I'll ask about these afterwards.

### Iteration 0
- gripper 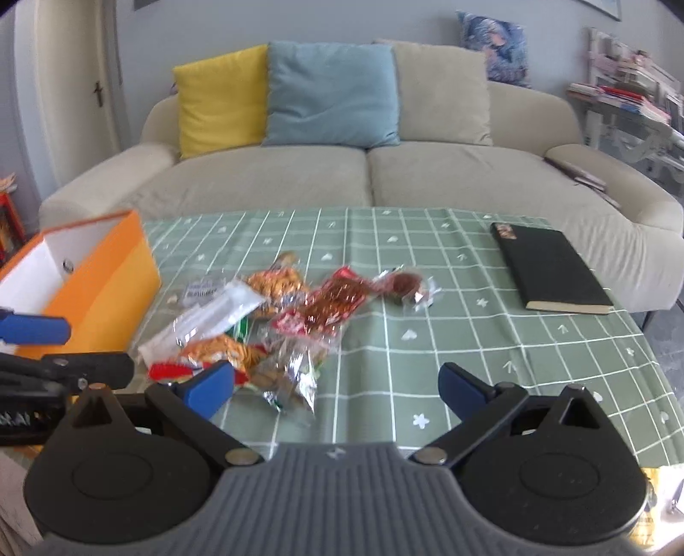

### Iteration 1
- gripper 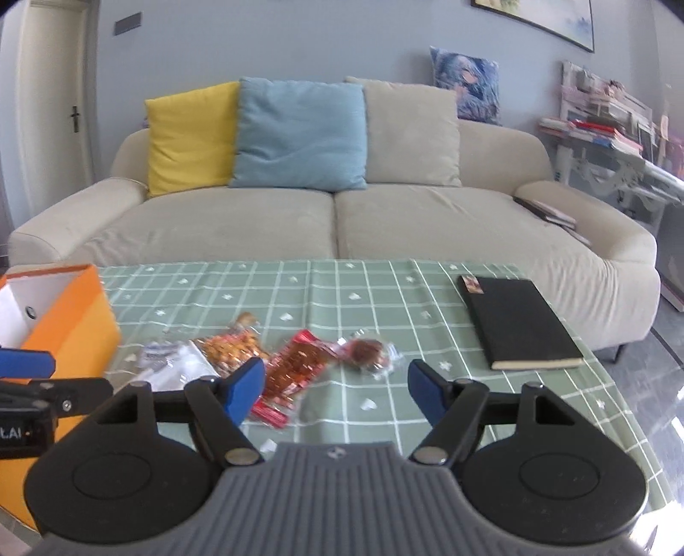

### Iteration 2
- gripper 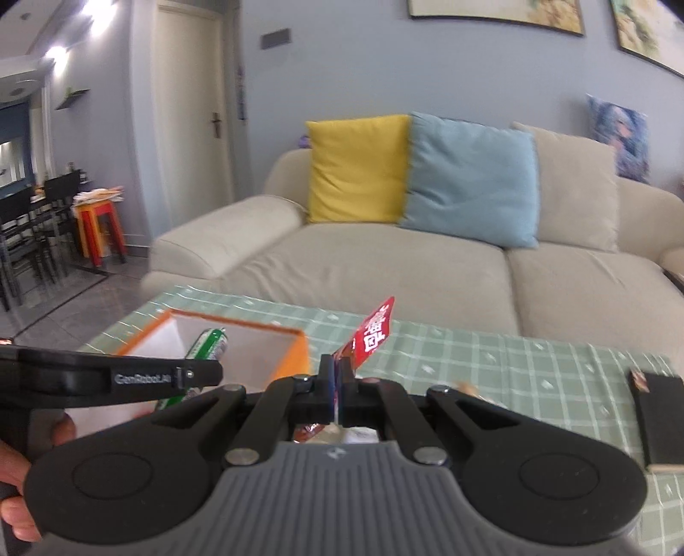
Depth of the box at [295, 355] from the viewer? I'd say 0.329 metres.
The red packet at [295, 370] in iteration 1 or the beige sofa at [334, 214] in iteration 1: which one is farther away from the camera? The beige sofa is deeper.
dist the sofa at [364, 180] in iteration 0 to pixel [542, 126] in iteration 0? Around 0.918 metres.
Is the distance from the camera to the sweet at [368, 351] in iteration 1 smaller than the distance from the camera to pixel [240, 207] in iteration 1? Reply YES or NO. YES
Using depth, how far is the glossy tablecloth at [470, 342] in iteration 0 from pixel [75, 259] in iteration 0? I'd say 0.544 metres.
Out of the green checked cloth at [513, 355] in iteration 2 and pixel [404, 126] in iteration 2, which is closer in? The green checked cloth at [513, 355] in iteration 2 is nearer the lens.
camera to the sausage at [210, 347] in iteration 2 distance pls Looks like 0.216 metres.
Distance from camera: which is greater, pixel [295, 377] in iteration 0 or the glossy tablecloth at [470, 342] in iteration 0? Farther: the glossy tablecloth at [470, 342] in iteration 0
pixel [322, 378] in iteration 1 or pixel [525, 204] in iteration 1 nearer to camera Pixel [322, 378] in iteration 1 is closest.
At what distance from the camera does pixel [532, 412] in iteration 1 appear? 0.067 metres or so.
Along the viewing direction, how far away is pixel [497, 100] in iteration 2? The depth is 1.017 metres.
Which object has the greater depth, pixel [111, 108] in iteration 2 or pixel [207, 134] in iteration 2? Pixel [207, 134] in iteration 2 is further.
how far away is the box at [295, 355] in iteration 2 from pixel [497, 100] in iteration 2 About 1.280 metres apart.
